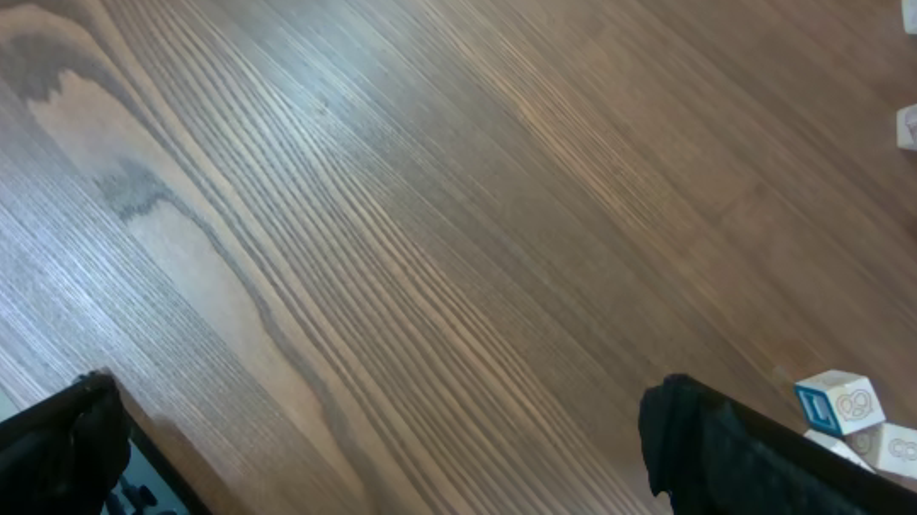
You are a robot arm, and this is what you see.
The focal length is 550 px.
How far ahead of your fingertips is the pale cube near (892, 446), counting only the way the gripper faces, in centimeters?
Around 18.2 cm to go.
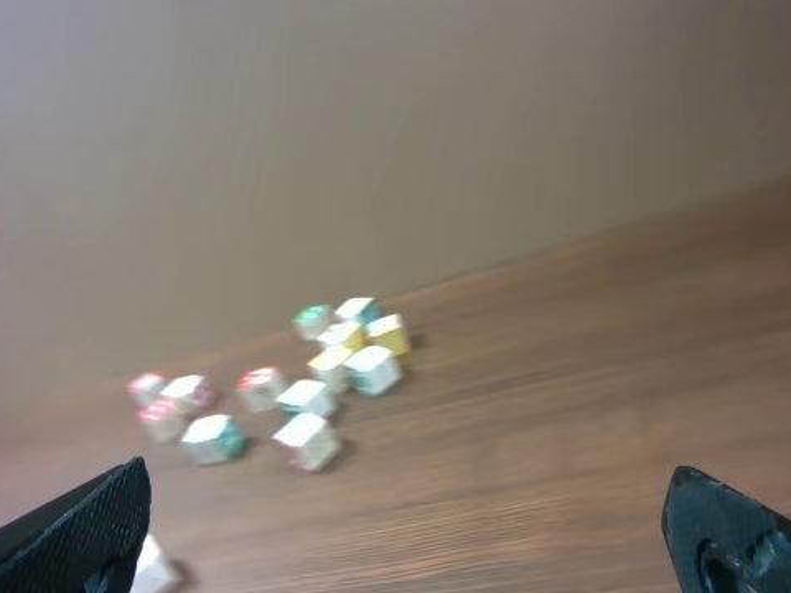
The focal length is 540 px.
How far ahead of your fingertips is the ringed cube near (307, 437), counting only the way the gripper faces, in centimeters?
Around 25.0 cm to go.
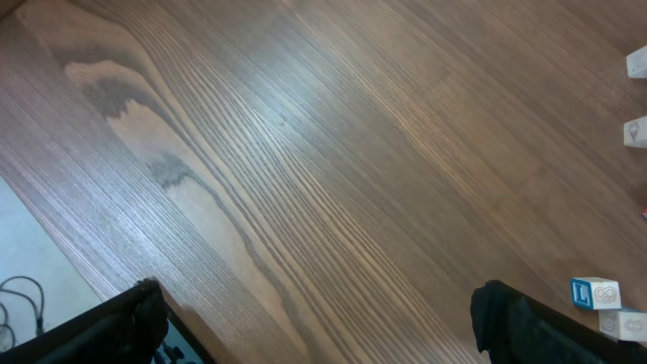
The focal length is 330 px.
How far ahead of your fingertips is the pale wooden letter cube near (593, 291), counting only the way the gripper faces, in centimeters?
Around 20.0 cm to go.
